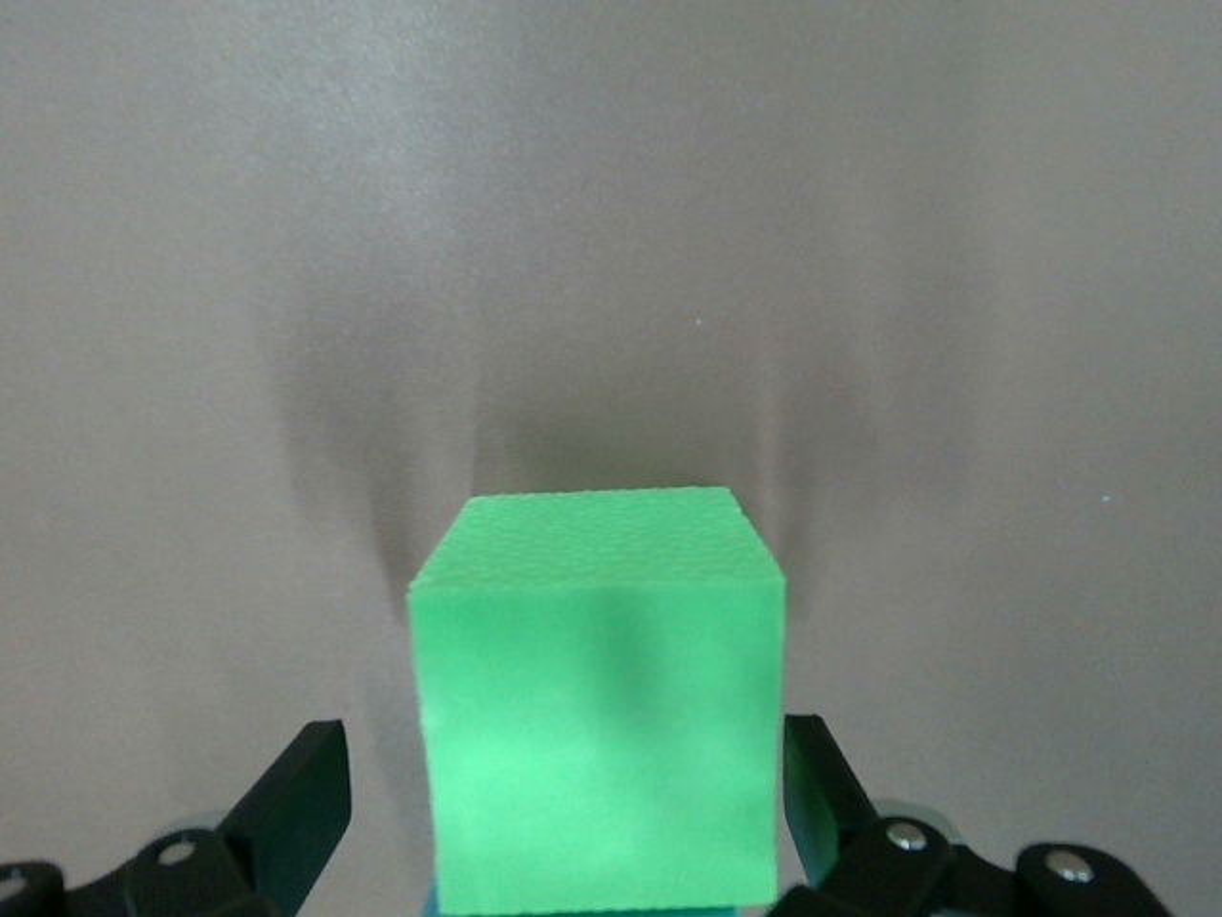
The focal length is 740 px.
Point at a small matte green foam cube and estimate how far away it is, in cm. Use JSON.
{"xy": [600, 629], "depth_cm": 11.2}
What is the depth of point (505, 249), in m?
0.162
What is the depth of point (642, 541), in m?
0.134
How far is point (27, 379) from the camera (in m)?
0.168
